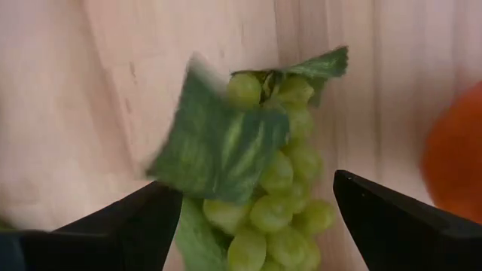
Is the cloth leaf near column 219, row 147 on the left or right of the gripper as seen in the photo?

left

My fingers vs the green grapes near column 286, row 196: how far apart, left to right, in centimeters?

right: 0.9 cm

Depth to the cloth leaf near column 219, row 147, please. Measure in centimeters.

approximately 8.2 cm

